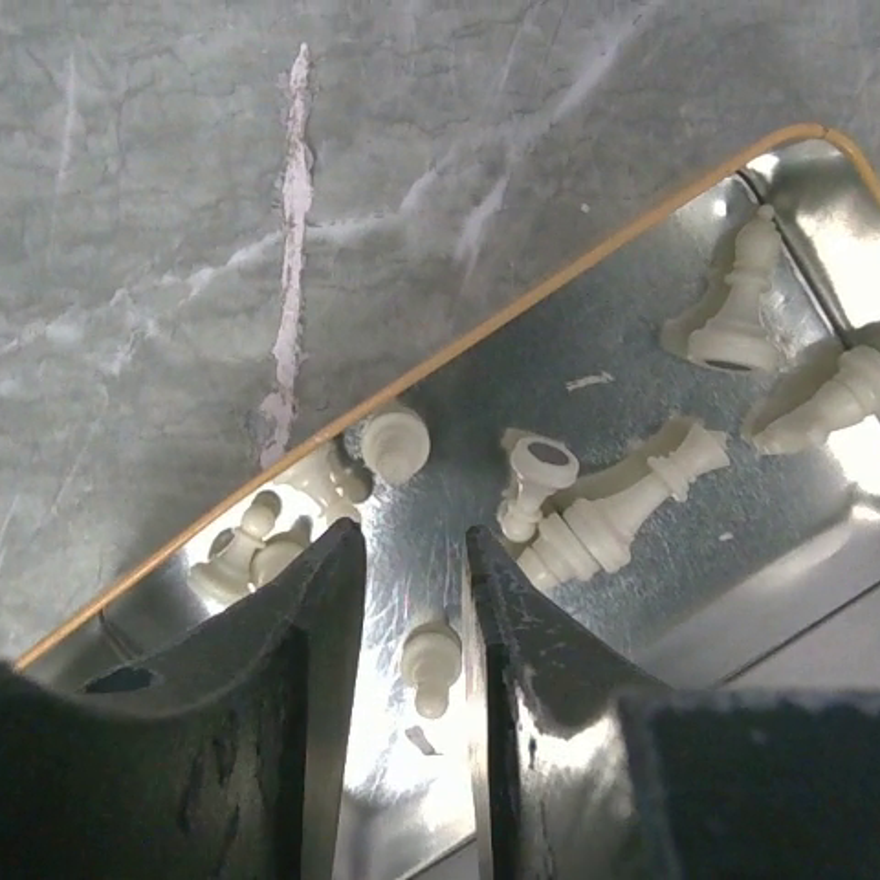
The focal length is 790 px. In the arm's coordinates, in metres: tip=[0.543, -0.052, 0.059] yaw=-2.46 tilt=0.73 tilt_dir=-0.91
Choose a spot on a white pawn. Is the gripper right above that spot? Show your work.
White pawn: at (866, 393)
Going straight down, the gripper lands at: (417, 489)
Offset right in the picture ≈ 0.100 m
Offset up in the picture ≈ 0.025 m
Picture right, in the arm's axes = (cos(yaw), sin(yaw)) = (cos(-2.46), sin(-2.46)) = (-0.777, -0.630)
Picture up, in the arm's axes = (-sin(yaw), cos(yaw)) = (0.630, -0.777)
Move = offset right × picture right + offset up × picture up = 0.100 × (-0.777, -0.630) + 0.025 × (0.630, -0.777) = (-0.062, -0.082) m
Target = tip + move = (0.543, -0.052) + (-0.062, -0.082) = (0.481, -0.134) m
Length of the move = √((-0.062)² + (-0.082)²) = 0.103 m
Lined up (within 0.02 m)? 0.103 ≥ 0.02, so no
